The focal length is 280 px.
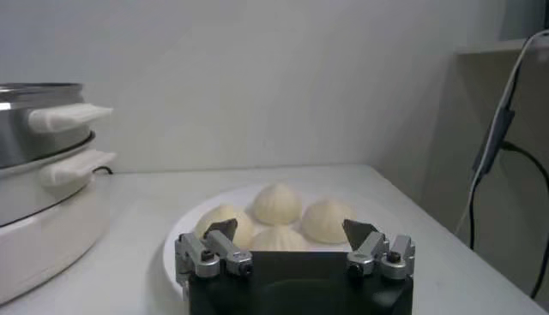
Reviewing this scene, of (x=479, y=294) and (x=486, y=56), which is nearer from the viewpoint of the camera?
(x=479, y=294)

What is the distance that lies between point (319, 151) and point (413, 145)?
0.246 meters

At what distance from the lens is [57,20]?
56.5 cm

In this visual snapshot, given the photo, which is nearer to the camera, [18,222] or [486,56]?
[18,222]

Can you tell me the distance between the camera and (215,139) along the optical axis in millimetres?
668

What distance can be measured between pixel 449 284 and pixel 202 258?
0.318 m

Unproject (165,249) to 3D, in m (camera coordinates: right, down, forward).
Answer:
(-0.137, 0.110, 0.340)

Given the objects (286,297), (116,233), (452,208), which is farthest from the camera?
(452,208)

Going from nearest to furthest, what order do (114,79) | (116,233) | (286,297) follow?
(286,297)
(116,233)
(114,79)

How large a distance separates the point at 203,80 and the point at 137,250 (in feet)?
1.263

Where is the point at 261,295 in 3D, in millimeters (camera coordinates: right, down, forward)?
(-7, 62, 127)

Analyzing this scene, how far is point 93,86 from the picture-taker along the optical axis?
61.0 centimetres

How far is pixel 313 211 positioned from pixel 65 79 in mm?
601

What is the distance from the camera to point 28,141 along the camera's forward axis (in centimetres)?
28.2

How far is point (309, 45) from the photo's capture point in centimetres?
61.9

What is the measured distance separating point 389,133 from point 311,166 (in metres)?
0.214

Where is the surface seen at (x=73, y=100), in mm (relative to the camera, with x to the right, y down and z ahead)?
(-249, -71, 339)

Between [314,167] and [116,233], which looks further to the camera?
[314,167]

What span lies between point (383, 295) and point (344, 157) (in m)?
0.600

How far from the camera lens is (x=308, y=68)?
634 millimetres

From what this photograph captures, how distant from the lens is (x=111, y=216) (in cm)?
46.7

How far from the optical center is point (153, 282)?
0.328m

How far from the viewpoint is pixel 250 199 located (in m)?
0.503
